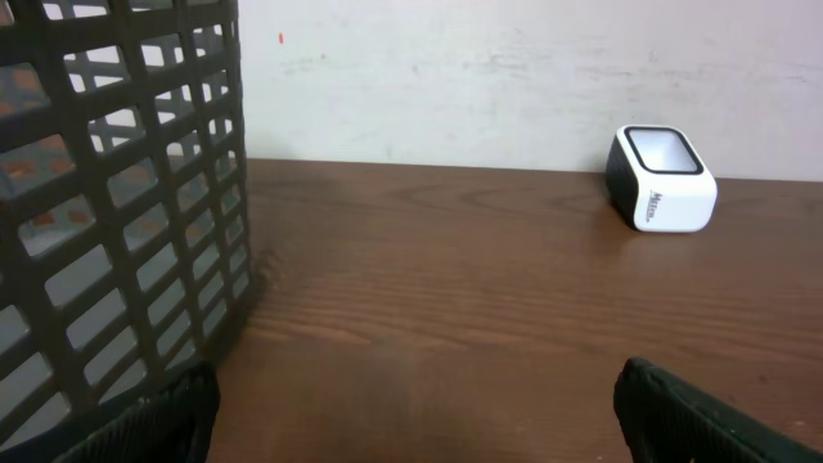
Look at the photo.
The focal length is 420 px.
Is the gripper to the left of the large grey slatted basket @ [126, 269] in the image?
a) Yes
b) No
b
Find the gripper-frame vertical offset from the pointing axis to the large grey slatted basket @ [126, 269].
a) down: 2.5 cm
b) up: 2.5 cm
a
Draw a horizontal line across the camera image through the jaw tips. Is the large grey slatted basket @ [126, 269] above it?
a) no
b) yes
b
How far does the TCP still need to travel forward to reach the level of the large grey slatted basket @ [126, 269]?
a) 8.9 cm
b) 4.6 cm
a
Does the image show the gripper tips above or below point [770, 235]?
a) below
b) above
a
